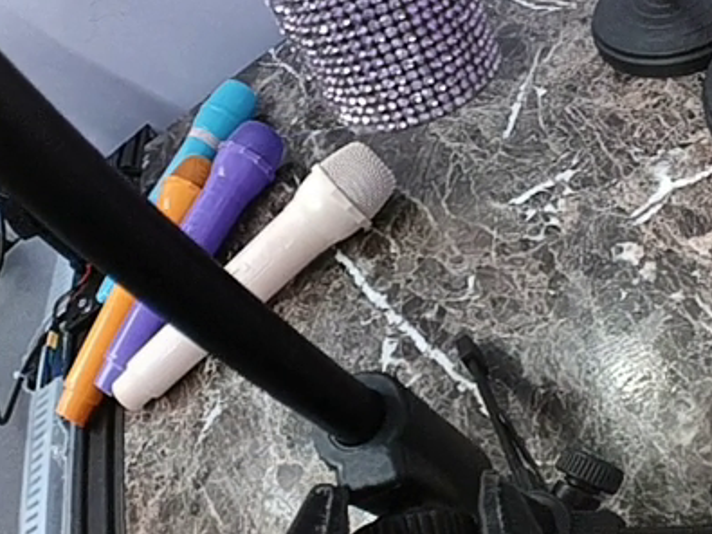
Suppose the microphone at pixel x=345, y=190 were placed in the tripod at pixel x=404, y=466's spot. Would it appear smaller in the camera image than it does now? no
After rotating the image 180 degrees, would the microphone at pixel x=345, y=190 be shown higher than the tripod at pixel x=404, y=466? no
